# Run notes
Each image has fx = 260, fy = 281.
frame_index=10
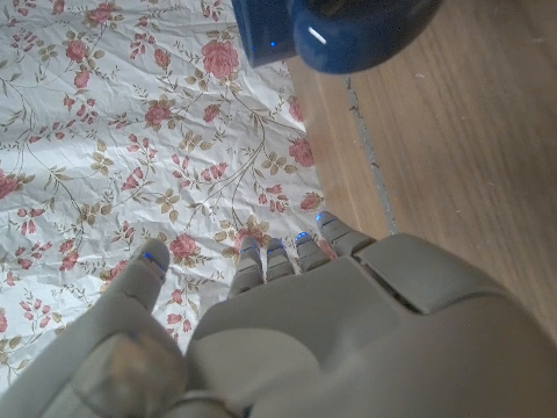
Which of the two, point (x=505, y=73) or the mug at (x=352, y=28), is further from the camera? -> point (x=505, y=73)
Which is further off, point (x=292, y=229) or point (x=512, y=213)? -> point (x=292, y=229)
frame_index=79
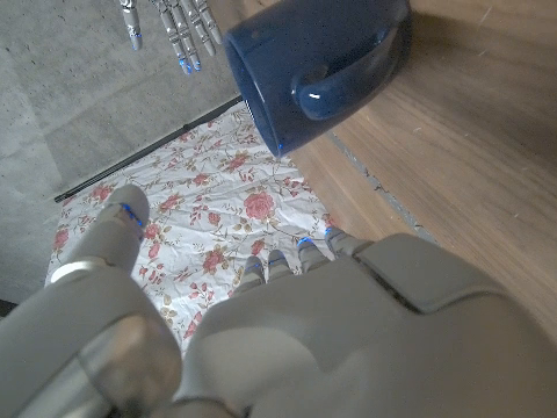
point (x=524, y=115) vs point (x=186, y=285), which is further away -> point (x=186, y=285)
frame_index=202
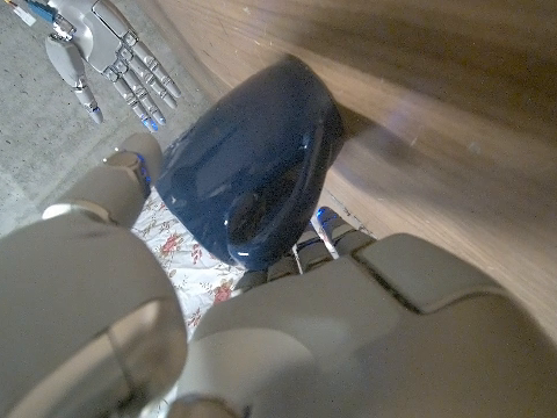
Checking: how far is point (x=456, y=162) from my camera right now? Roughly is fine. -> ~102 mm
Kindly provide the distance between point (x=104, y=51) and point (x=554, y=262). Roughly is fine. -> ~545 mm
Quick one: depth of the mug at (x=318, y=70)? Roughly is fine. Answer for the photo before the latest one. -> ~148 mm
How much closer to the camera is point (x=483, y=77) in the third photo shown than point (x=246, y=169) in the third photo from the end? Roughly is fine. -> 457 mm
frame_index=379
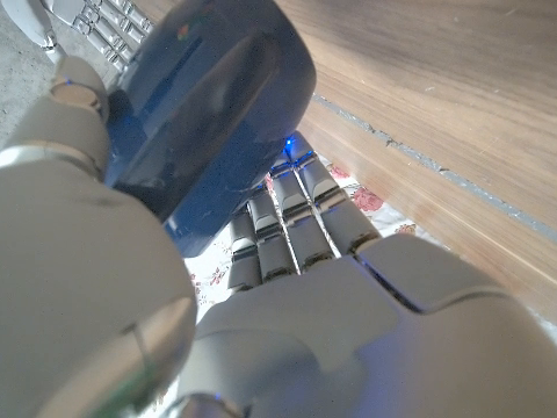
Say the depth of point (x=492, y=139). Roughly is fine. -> ~181 mm
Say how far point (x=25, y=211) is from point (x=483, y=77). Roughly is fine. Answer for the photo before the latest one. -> ~1276 mm
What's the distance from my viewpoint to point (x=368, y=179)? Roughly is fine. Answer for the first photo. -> ~291 mm
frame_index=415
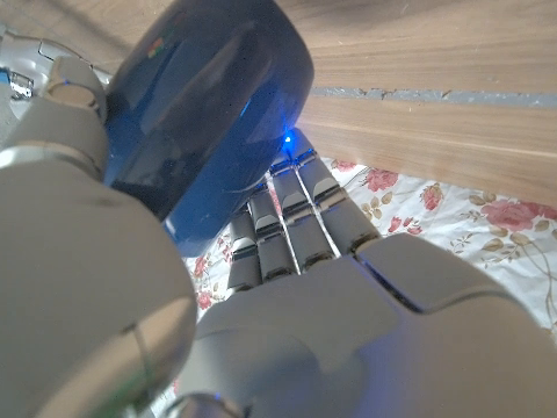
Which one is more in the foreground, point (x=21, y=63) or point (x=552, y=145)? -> point (x=552, y=145)
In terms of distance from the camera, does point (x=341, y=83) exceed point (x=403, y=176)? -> no
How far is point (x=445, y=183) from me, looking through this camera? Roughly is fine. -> ~475 mm
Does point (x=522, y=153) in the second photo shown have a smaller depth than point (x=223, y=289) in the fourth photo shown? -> yes
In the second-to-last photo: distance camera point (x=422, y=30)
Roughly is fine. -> ~151 mm
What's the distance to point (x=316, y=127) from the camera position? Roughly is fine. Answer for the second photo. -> ~170 mm
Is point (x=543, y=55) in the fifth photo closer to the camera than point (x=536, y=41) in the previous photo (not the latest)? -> no
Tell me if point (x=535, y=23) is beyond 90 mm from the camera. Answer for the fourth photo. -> yes
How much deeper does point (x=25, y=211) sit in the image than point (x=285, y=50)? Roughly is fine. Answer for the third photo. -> ~748 mm
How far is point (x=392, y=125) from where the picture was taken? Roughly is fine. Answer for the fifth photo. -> ~355 mm
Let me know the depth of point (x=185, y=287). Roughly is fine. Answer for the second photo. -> ~609 mm
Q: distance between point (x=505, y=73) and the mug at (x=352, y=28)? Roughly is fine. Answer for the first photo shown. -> ~85 mm
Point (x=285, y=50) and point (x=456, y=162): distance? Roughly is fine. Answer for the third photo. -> ~111 mm
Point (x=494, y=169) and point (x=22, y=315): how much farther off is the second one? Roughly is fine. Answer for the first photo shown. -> ~331 mm
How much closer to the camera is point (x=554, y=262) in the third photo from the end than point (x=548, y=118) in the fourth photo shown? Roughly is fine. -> 45 mm
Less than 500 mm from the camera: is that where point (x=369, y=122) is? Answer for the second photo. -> yes
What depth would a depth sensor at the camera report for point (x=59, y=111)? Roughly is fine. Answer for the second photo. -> ~884 mm
